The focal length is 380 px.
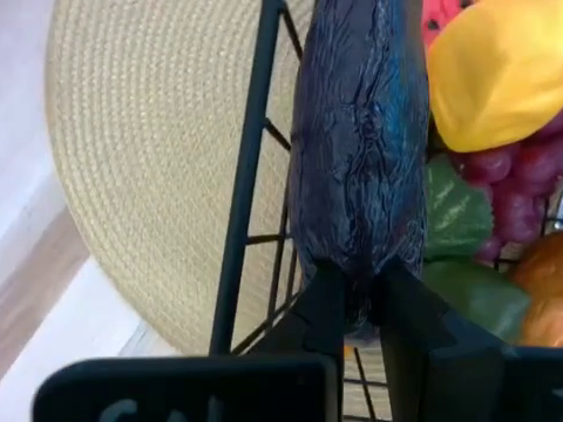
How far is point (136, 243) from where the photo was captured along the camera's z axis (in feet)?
0.709

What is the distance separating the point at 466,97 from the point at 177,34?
0.519 ft

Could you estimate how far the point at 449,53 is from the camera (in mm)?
141

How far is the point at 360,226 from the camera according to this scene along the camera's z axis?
9.5cm

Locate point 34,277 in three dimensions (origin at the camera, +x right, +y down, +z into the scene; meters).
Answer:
(-0.134, 0.036, 0.220)

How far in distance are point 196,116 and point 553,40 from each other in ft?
0.553

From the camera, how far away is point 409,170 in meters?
0.097

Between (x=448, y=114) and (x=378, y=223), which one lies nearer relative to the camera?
(x=378, y=223)

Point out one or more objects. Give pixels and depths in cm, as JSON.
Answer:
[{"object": "dark purple eggplant", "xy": [358, 140], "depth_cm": 9.4}, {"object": "lemon", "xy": [503, 70], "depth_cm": 12.7}, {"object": "round tan mat", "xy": [151, 176], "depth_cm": 21.6}]

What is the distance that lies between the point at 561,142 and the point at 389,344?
0.467 feet

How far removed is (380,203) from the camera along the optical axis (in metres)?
0.094

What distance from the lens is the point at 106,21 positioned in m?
0.216

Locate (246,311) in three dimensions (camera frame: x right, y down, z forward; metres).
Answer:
(-0.019, 0.056, 0.216)

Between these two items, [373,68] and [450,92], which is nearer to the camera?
[373,68]

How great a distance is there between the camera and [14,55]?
21.9 centimetres

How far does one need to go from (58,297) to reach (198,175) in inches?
4.02

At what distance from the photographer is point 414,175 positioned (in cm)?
9.9

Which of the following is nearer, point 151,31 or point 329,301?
point 329,301
